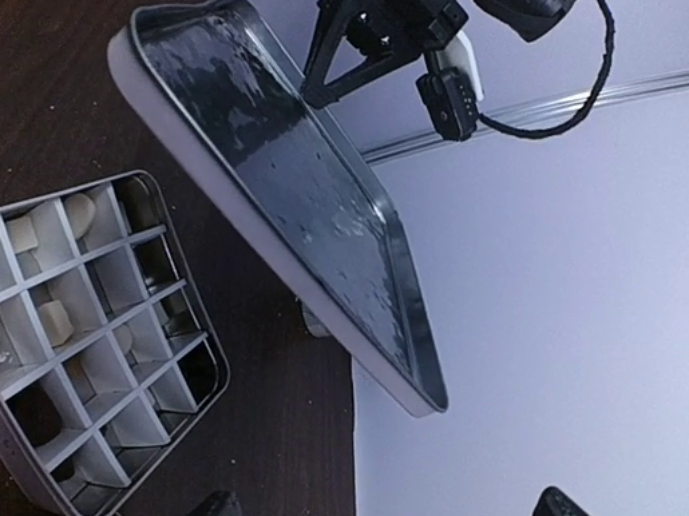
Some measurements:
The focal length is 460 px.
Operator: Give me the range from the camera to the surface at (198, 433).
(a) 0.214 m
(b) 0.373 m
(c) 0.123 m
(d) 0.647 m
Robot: b
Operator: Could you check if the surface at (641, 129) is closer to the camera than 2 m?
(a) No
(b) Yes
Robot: b
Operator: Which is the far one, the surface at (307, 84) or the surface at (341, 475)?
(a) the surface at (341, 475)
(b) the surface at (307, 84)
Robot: a
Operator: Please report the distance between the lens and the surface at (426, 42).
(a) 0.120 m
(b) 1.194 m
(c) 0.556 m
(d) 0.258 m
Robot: d
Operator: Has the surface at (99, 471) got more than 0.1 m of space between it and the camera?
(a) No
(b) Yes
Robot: b
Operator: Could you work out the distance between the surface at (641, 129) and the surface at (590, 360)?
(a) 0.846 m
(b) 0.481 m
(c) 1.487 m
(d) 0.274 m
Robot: b
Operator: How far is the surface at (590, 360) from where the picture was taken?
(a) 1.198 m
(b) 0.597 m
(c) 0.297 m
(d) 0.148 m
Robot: b
